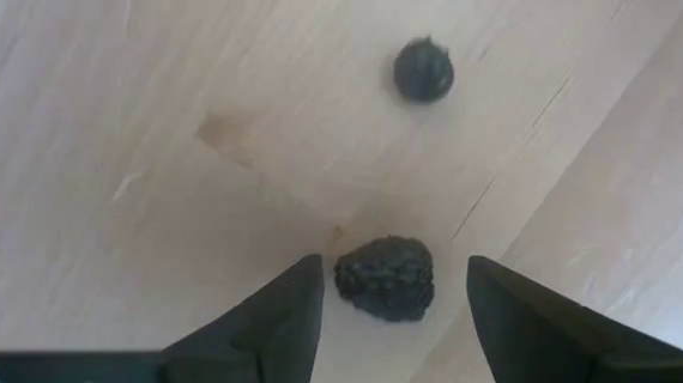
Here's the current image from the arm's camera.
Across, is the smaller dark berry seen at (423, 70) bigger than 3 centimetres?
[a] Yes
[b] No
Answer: b
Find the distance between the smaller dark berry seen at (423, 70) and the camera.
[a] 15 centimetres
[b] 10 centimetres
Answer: b
